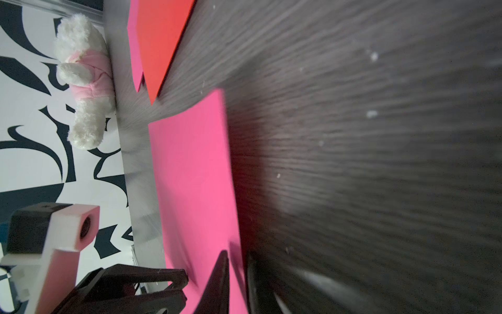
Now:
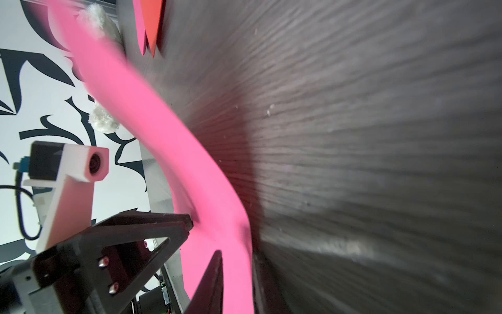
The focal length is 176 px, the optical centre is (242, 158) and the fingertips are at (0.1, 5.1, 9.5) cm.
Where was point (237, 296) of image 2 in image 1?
out of view
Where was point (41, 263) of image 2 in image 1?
out of view
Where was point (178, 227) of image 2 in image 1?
[176, 296]
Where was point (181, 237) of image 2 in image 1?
[180, 306]
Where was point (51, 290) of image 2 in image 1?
out of view
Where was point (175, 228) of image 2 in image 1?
[173, 297]
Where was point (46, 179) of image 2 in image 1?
[28, 253]
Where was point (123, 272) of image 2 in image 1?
out of view
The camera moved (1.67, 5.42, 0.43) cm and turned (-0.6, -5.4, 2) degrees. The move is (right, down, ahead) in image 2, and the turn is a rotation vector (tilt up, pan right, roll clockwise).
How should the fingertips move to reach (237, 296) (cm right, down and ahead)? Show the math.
Same point in image 1: out of view, so can't triangulate
Depth by eye ≈ 11.9 cm
Right of the camera ≈ -0.3 cm
Down from the camera ≈ 8.7 cm
Offset = (right, down, depth) - fingertips = (-0.3, 8.7, 11.9) - (0.1, 5.1, 9.5) = (-0.4, 3.6, 2.4) cm
If I closed now, would that point be between the fingertips? no
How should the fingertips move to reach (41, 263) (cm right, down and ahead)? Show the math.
Same point in image 1: out of view, so can't triangulate
Depth by eye ≈ 12.4 cm
Right of the camera ≈ -14.3 cm
Down from the camera ≈ 7.0 cm
Offset = (right, down, depth) - fingertips = (-14.3, 7.0, 12.4) - (0.1, 5.1, 9.5) = (-14.4, 1.9, 2.9) cm
If I closed now, would that point be between the fingertips? no
